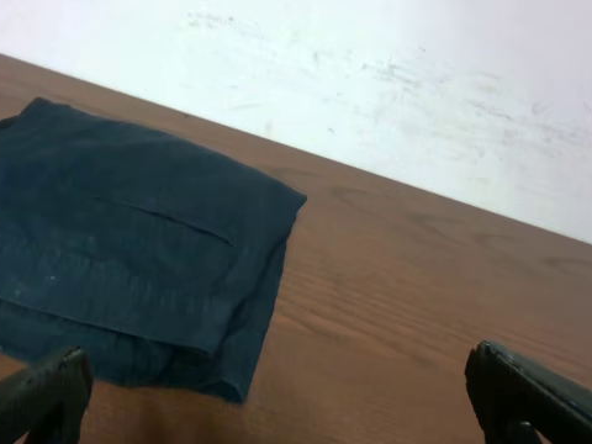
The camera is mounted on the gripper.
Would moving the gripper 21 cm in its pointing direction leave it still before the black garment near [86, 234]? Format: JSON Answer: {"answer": false}
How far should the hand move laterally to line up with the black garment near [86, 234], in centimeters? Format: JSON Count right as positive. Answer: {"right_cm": -13.1}
